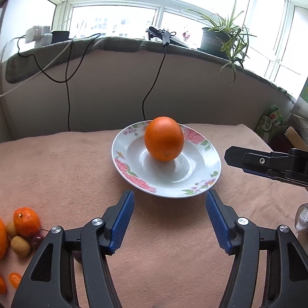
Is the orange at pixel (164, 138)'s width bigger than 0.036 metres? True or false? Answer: True.
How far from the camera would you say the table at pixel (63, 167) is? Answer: About 19.9 centimetres.
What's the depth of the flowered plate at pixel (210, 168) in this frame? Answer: The camera is 23.9 centimetres from the flowered plate at pixel (210, 168).
